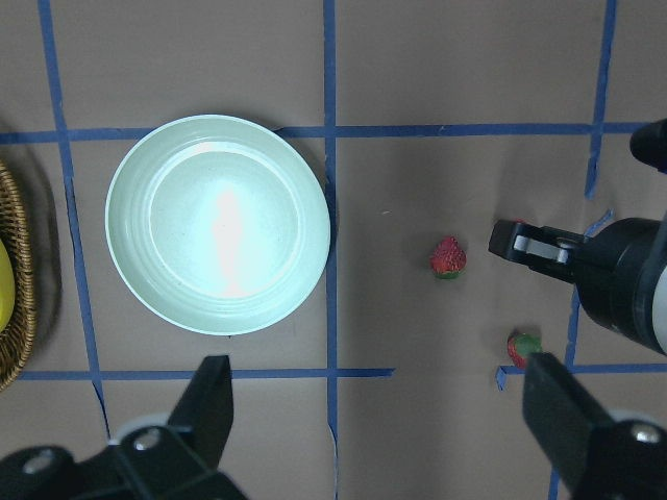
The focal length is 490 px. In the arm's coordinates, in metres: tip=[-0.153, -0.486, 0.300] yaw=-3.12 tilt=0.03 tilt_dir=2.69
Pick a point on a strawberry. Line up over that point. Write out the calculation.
Strawberry: at (448, 259)
Where the gripper would land: (353, 219)
Error right in the image: about 0.084 m
Error up in the image: about -0.034 m
Image right, in the arm's axes = (cos(yaw), sin(yaw)) = (cos(-3.12), sin(-3.12)) = (-1.000, -0.022)
Image up, in the arm's axes = (-sin(yaw), cos(yaw)) = (0.022, -1.000)
Move = error right * image right + error up * image up = 0.084 * (-1.000, -0.022) + (-0.034) * (0.022, -1.000) = (-0.085, 0.032) m
New position = tip + move = (-0.153, -0.486) + (-0.085, 0.032) = (-0.238, -0.454) m
Distance to move = sqrt((-0.085)^2 + 0.032^2) = 0.091 m
Lined up already (within 0.02 m)? 0.091 >= 0.02, so no
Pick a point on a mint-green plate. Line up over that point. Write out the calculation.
Mint-green plate: at (219, 234)
Where the gripper would land: (353, 219)
Error right in the image: about -0.123 m
Error up in the image: about -0.010 m
Image right, in the arm's axes = (cos(yaw), sin(yaw)) = (cos(-3.12), sin(-3.12)) = (-1.000, -0.022)
Image up, in the arm's axes = (-sin(yaw), cos(yaw)) = (0.022, -1.000)
Move = error right * image right + error up * image up = -0.123 * (-1.000, -0.022) + (-0.010) * (0.022, -1.000) = (0.123, 0.013) m
New position = tip + move = (-0.153, -0.486) + (0.123, 0.013) = (-0.030, -0.473) m
Distance to move = sqrt(0.123^2 + 0.013^2) = 0.124 m
Lined up already (within 0.02 m)? 0.124 >= 0.02, so no
